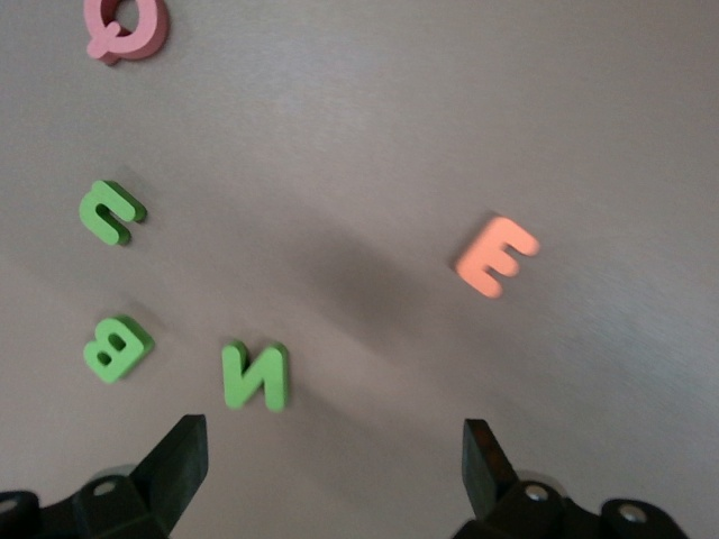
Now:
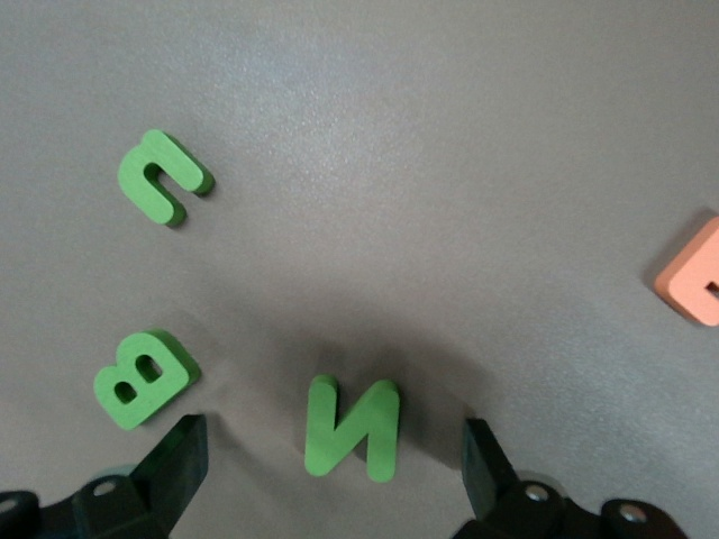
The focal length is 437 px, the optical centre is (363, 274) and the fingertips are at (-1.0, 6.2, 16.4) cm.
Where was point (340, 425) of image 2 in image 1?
[246, 375]
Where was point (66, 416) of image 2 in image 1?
[71, 375]
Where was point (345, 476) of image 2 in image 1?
[252, 408]
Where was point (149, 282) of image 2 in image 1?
[112, 283]
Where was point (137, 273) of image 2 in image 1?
[103, 277]
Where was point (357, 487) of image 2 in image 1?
[261, 415]
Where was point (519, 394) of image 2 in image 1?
[369, 351]
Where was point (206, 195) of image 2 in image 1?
[142, 221]
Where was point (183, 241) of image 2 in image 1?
[130, 254]
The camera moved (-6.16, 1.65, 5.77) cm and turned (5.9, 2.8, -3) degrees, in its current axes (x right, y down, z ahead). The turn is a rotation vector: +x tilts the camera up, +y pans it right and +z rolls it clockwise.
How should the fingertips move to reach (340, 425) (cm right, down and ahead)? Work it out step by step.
Match in image 1: (246, 375)
Lens distortion: small
With the camera's turn undone = (246, 375) rotated by (-5.9, -2.8, 3) degrees = (212, 418)
Parallax in x = 212 - 340 = -128 px
Pixels from centre = 212 - 363 = -151 px
Depth = (focal length · move right - pixels from centre · move ahead) / parallax = (437 · (-6.16) - (-151) · 5.77) / (-128) = (-2691.92 - (-871.27)) / (-128) = -1820.65 / (-128) = 14.2 cm
Right of the camera = (x - centre x) · depth / focal length = (340 - 363) · 14.2 / 437 = -0.7 cm
Down from the camera = (y - centre y) · depth / focal length = (425 - 274) · 14.2 / 437 = 4.9 cm
From the fingertips = (right, down, depth) - fingertips = (-0.7, 4.9, 14.2) - (-1.0, 6.2, 16.4) = (0.3, -1.3, -2.2) cm
Between the fingers? maybe
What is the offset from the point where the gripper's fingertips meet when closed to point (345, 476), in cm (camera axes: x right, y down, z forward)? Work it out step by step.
Match in image 1: (252, 408)
Lens distortion: small
With the camera's turn undone = (252, 408) rotated by (-5.9, -2.8, 3) degrees = (216, 454)
Parallax in x = 216 - 345 = -129 px
Pixels from centre = 216 - 363 = -147 px
Depth = (focal length · move right - pixels from centre · move ahead) / parallax = (437 · (-6.16) - (-147) · 5.77) / (-129) = (-2691.92 - (-848.19)) / (-129) = -1843.73 / (-129) = 14.3 cm
Right of the camera = (x - centre x) · depth / focal length = (345 - 363) · 14.3 / 437 = -0.6 cm
Down from the camera = (y - centre y) · depth / focal length = (476 - 274) · 14.3 / 437 = 6.6 cm
From the fingertips = (right, down, depth) - fingertips = (-0.6, 6.6, 14.3) - (-1.0, 6.2, 16.4) = (0.4, 0.4, -2.1) cm
Between the fingers? yes
